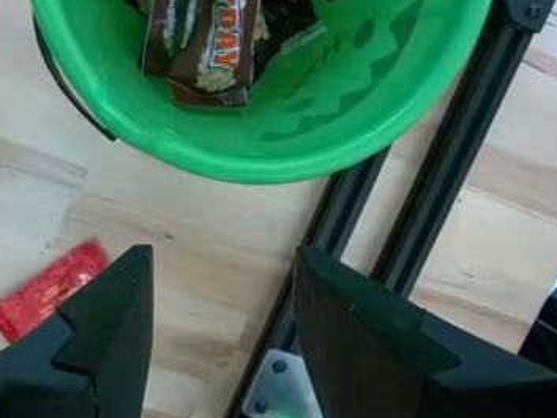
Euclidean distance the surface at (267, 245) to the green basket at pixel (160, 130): 17 cm.
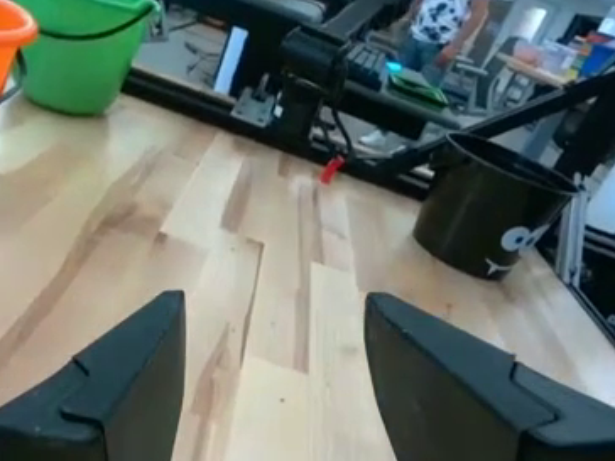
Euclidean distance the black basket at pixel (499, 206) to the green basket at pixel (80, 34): 45 cm.
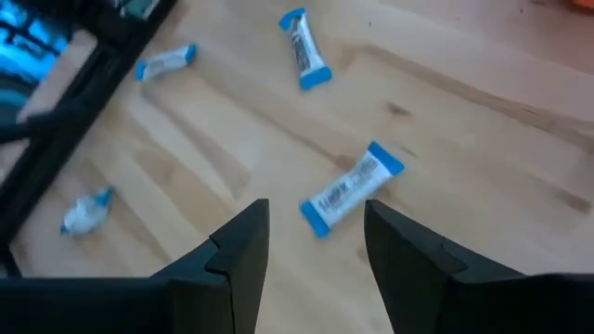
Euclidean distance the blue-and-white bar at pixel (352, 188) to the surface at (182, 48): 29 cm.
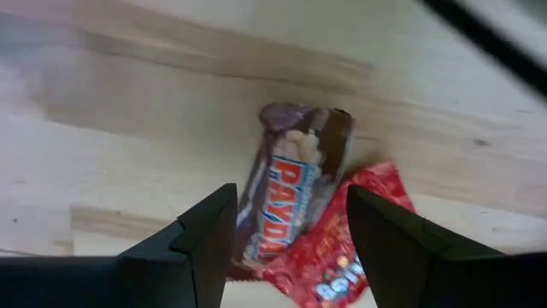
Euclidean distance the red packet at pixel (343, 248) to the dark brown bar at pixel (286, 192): 5 cm.
